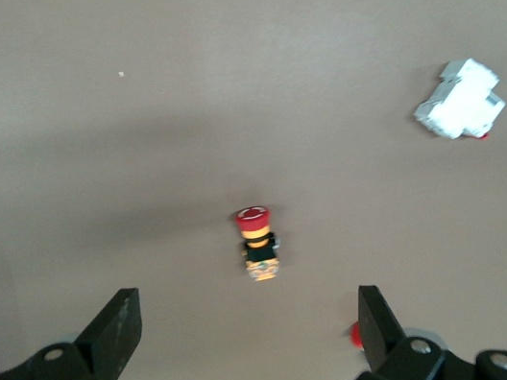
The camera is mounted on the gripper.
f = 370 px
[request] What's the distance from my viewpoint to the white circuit breaker in centimetres? Roughly is fine.
[reply] In this image, the depth of the white circuit breaker is roughly 39 cm.
[request] Does the width of the white circuit breaker exceed 5.1 cm?
[reply] yep
